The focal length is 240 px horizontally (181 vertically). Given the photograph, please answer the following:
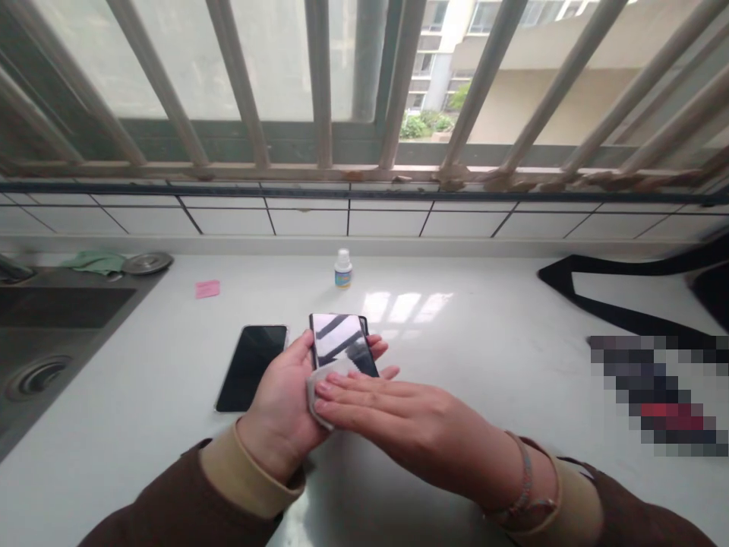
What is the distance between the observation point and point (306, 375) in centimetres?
23.4

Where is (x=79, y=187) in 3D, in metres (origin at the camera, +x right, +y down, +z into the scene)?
(-0.483, -0.194, 0.370)

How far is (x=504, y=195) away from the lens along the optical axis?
44.6cm

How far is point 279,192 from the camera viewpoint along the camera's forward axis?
15.91 inches

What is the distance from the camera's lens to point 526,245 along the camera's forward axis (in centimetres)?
53.8

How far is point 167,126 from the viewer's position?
0.322m

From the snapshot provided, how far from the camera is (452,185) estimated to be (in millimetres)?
417

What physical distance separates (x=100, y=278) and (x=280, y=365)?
49.0cm

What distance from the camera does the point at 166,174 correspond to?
36.9 cm

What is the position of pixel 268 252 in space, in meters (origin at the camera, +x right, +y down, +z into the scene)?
(-0.194, -0.057, 0.475)

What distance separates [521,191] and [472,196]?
0.080 meters

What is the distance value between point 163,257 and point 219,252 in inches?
4.63

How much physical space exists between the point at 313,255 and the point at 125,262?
377mm

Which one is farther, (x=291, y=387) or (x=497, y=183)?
(x=497, y=183)

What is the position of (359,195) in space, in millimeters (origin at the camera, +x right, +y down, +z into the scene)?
(-10, -179, 419)

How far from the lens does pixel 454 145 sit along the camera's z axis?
15.05 inches

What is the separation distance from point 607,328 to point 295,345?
19.72 inches

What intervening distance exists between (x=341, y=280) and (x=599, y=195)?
18.95 inches

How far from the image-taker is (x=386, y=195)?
42.3 centimetres
